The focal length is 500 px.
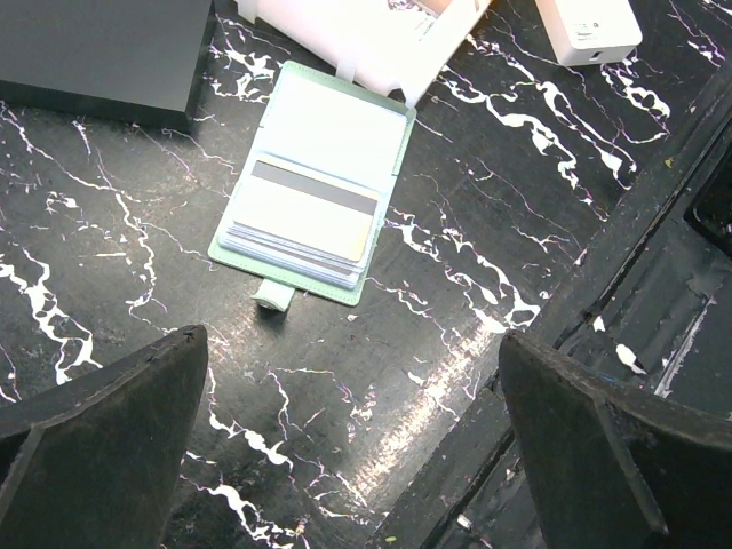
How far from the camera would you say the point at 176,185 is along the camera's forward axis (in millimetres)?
332

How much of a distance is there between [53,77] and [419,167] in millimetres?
251

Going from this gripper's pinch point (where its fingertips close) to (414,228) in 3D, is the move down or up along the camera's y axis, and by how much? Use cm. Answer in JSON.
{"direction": "up", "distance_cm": 5.2}

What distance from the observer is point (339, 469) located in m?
0.301

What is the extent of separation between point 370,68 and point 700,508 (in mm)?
341

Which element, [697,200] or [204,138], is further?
[697,200]

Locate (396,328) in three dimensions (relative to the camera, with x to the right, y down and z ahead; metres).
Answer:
(0.020, 0.036, 0.332)

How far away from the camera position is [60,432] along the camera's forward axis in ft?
0.249

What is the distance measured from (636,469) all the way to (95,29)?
38.7 cm

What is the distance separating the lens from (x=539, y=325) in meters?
0.353

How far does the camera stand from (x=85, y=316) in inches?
11.77

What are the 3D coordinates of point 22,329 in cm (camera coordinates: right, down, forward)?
(-20.6, 3.3, 29.1)

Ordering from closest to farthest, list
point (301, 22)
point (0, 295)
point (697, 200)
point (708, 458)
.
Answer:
point (708, 458) → point (0, 295) → point (301, 22) → point (697, 200)

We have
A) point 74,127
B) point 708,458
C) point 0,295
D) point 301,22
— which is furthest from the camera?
point 301,22

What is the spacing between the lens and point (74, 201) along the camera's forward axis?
31.7cm

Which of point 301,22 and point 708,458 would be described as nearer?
point 708,458

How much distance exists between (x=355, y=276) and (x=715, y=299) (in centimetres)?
28.4

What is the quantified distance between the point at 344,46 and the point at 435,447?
280 millimetres

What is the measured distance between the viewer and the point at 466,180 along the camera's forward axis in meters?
0.373

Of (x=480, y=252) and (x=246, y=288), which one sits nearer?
(x=246, y=288)

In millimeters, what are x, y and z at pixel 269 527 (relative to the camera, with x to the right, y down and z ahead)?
(-56, 148, 285)

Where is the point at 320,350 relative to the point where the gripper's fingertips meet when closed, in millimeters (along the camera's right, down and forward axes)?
(-25, 30, 170)

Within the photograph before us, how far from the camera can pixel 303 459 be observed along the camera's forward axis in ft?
0.981

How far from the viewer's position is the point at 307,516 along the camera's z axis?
29.0cm

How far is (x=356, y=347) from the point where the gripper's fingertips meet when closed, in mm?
177

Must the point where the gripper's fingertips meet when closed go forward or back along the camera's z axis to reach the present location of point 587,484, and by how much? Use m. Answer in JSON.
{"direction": "back", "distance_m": 0.056}

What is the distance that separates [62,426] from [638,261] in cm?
40.5
